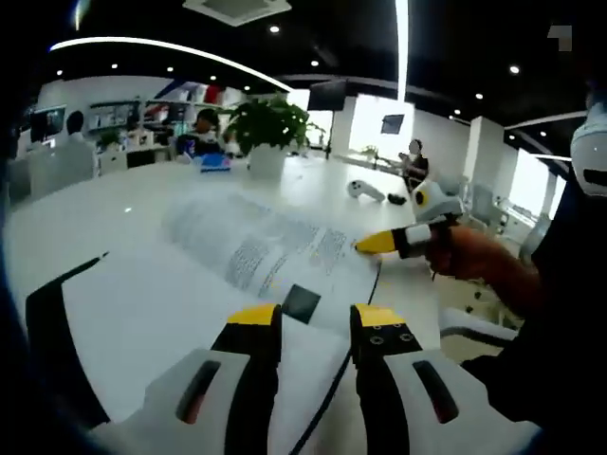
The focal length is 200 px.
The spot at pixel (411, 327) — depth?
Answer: ~0.18 metres
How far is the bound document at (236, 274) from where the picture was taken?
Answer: ~0.20 metres
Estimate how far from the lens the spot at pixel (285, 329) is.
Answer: ~0.16 metres
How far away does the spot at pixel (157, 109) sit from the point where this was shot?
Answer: ~3.10 metres
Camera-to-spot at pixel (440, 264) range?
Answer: ~0.25 metres
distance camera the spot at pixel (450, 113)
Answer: ~3.81 metres
